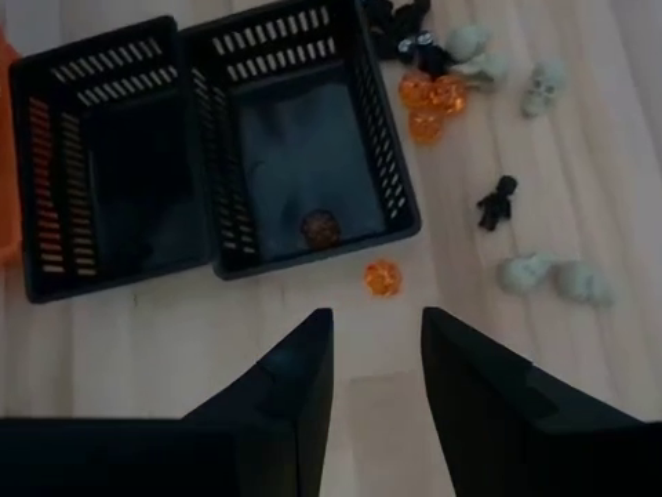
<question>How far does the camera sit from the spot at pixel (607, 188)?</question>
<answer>0.277 m</answer>
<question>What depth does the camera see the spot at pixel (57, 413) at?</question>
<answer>0.292 m</answer>
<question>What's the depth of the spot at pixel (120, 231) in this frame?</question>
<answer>0.308 m</answer>
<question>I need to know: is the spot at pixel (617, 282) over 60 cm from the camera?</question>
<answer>no</answer>
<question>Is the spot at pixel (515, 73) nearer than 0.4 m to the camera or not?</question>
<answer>yes</answer>
